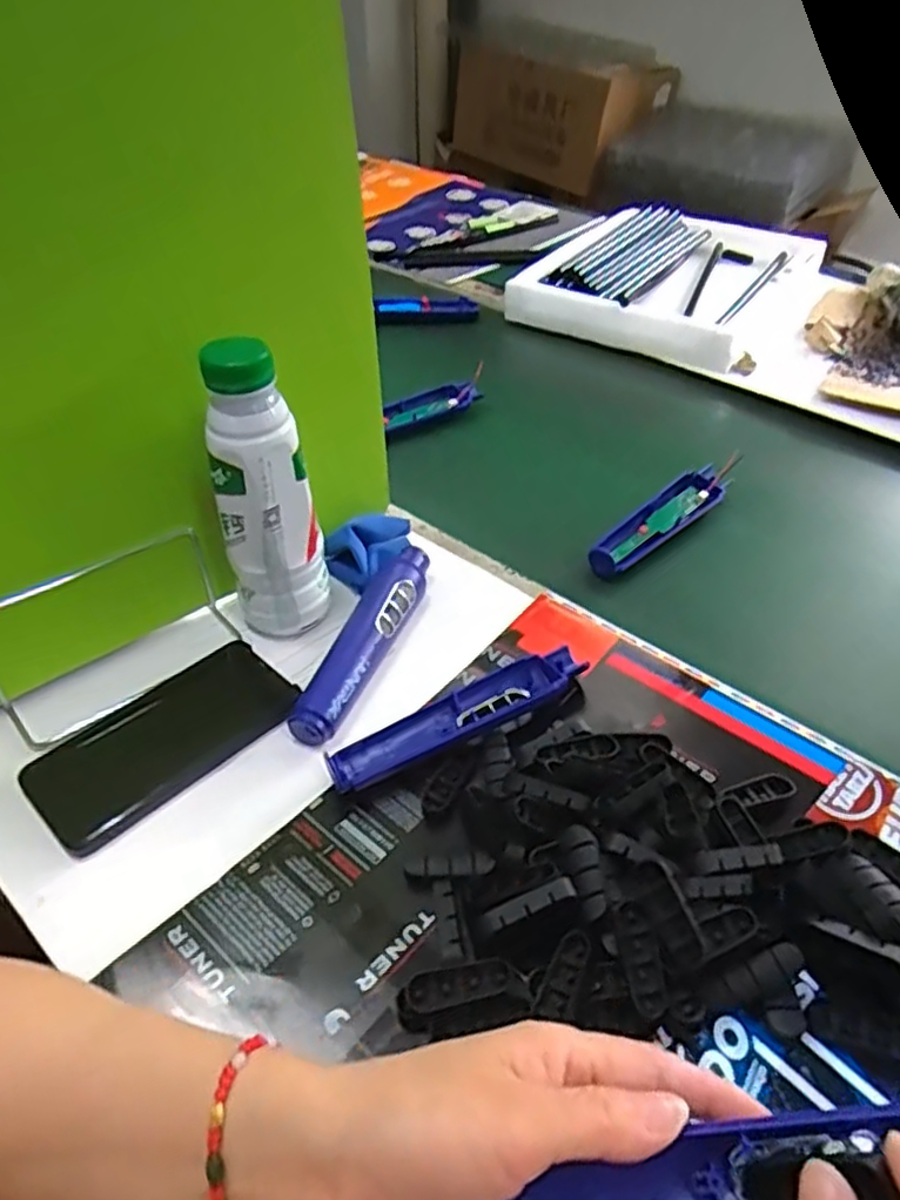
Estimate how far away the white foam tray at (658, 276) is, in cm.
99.5
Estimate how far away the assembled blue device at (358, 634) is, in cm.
51.9
